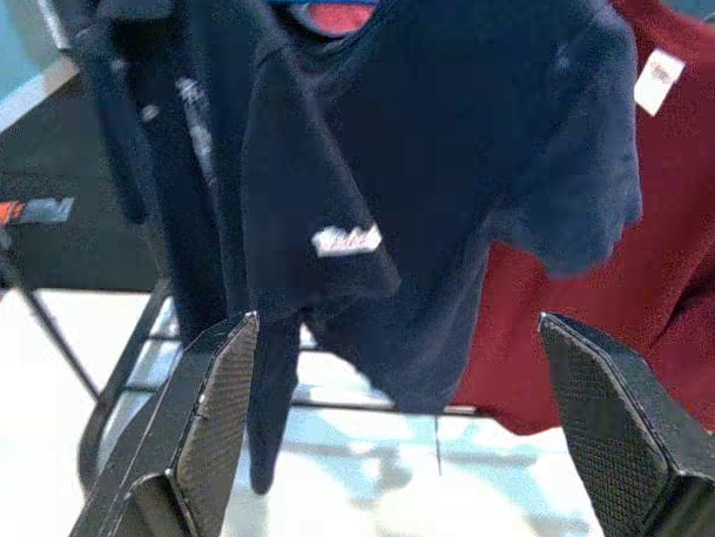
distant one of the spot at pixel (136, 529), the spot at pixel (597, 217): The spot at pixel (597, 217)
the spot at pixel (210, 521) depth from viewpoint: 7.8 cm
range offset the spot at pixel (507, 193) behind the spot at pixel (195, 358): 22.4 cm
